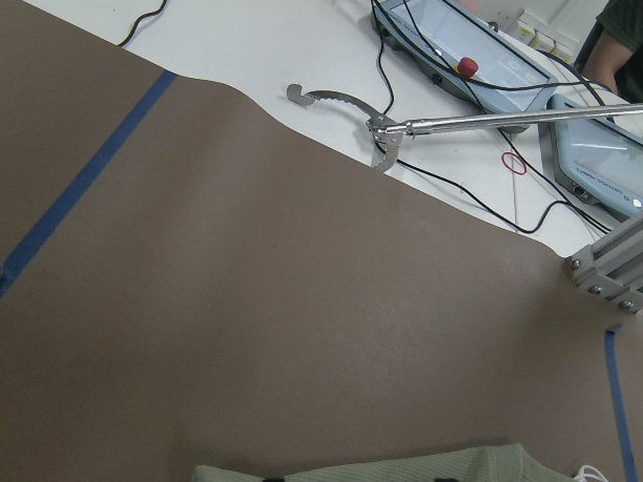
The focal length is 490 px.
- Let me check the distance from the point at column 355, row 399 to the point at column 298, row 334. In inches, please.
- Roughly 1.9 inches in a straight line.
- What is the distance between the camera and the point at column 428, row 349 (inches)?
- Roughly 12.5 inches from the viewpoint.
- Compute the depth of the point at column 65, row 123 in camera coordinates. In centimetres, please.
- It's roughly 30.9 centimetres from the lens.
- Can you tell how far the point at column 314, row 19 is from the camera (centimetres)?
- Looks like 70.9 centimetres.
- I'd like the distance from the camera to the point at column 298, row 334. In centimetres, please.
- Close to 28.7 centimetres.
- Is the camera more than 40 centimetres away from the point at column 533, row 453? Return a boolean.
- false
